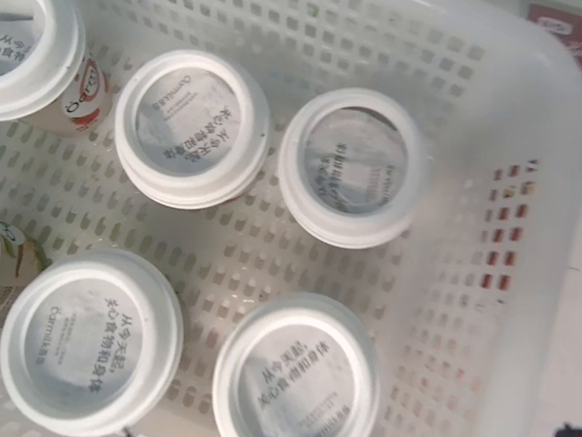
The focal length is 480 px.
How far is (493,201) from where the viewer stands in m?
0.246

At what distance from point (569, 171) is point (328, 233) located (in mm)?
111

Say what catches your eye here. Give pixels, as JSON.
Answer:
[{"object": "dark red packet", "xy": [563, 29]}]

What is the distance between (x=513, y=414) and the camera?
0.185 metres

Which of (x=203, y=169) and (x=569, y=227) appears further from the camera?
(x=203, y=169)

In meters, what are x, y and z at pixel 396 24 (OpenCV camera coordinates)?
(0.056, -0.094, 0.240)

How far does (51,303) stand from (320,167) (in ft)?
0.429

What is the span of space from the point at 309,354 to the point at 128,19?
0.231m

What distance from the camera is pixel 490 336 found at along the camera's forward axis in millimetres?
207

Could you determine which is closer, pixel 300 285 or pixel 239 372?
pixel 239 372

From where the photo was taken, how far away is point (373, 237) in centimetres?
22.8

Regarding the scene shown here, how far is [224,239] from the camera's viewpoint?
1.005 feet

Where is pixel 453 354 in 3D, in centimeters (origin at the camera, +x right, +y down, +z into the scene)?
(7.9, 6.0, 23.2)

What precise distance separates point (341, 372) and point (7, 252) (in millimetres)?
178

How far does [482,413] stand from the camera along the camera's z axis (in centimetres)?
19.2

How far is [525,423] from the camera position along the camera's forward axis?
0.184 metres

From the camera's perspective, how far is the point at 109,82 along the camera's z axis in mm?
321

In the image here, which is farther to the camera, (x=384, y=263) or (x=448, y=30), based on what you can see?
(x=384, y=263)
